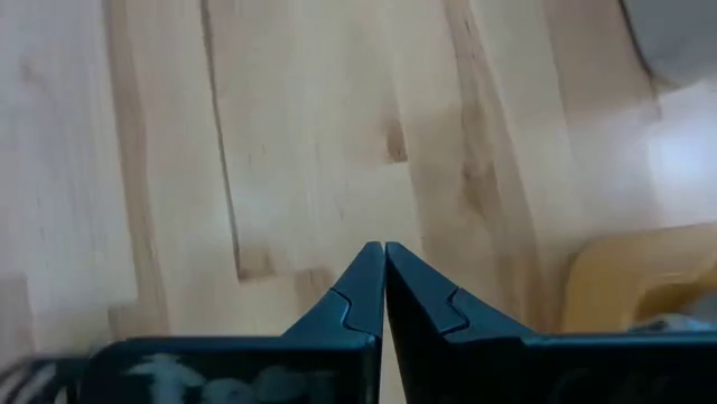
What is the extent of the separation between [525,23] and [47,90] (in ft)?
0.761

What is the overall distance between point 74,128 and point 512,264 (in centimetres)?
21.2

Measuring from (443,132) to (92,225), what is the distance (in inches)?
6.51

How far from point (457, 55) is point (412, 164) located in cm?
6.1

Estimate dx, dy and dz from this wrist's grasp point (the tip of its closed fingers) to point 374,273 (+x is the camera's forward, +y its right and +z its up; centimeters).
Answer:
(-2.7, -0.6, 0.2)

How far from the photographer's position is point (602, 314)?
0.460 ft

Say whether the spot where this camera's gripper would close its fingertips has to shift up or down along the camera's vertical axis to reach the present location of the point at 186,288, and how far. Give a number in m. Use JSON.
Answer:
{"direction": "down", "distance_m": 0.020}

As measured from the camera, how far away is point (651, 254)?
5.24 inches

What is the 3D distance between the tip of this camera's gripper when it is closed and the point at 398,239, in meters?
0.064

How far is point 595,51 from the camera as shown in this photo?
0.192 meters

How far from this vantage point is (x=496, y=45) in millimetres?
186

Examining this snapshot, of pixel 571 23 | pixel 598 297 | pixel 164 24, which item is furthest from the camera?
pixel 571 23

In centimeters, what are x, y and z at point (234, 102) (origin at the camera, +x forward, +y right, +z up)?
(16.8, -5.7, 4.6)

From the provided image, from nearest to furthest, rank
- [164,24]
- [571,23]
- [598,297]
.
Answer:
[598,297] < [164,24] < [571,23]

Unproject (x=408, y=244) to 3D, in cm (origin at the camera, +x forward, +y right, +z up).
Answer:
(17.3, 2.4, -2.0)

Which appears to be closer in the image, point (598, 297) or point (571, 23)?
point (598, 297)

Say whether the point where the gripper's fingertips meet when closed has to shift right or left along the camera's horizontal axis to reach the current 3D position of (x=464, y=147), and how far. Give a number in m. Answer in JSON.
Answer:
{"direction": "right", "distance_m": 0.043}

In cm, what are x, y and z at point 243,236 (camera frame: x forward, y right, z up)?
(16.4, -5.1, -1.6)

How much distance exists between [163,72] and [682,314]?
0.738 feet

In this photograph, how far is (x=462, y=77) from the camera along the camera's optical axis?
182mm

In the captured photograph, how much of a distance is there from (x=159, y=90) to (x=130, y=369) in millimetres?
163

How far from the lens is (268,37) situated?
173 mm

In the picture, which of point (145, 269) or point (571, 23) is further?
point (571, 23)

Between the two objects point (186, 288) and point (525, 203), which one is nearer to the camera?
point (186, 288)

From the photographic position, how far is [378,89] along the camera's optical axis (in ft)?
0.580

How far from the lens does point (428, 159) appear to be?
0.581 ft

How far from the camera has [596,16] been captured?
194 mm
